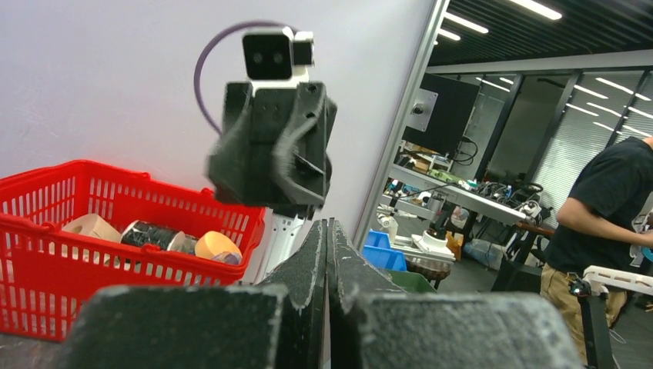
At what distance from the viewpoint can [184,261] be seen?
0.52 meters

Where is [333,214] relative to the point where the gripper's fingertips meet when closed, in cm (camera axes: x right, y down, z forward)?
(0.5, 5.9, 75.2)

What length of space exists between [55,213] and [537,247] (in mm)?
4005

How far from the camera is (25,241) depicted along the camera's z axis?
49.9 cm

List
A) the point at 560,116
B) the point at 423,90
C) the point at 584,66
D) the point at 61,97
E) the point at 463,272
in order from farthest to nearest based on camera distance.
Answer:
the point at 560,116 > the point at 584,66 > the point at 463,272 > the point at 423,90 > the point at 61,97

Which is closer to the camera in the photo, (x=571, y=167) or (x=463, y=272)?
(x=463, y=272)

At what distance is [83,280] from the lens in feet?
1.74

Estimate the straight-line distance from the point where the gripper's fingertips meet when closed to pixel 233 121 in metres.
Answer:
0.14

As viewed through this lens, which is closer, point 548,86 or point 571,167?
point 571,167

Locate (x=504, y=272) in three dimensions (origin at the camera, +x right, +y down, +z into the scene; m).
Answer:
(1.591, 0.805, 3.040)

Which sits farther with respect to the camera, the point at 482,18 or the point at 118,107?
the point at 482,18

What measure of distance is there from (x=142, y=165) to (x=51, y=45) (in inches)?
11.66

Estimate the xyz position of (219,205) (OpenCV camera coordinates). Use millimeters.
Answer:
(-275, 50, 810)

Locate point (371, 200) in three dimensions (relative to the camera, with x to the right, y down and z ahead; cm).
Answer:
(10.6, 4.0, 88.9)

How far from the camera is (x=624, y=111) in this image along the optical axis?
385.0cm

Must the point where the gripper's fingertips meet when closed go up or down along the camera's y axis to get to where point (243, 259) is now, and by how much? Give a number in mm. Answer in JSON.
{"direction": "down", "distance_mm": 107}

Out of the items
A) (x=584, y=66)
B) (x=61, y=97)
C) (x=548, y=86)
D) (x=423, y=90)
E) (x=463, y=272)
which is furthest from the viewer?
(x=548, y=86)

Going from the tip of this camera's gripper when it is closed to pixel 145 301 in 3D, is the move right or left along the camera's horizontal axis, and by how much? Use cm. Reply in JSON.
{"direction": "left", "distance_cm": 1.7}

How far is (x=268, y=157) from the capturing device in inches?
10.63

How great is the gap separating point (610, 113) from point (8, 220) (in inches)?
206.88

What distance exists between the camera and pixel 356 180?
0.89 meters

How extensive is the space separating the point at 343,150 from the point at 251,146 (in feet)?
1.95

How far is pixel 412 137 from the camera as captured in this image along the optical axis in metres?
1.01

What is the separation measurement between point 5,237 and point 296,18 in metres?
0.67

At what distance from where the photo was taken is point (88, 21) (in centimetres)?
68.2

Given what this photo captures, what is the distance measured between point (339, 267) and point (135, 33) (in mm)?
820

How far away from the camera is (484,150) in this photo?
5.33 meters
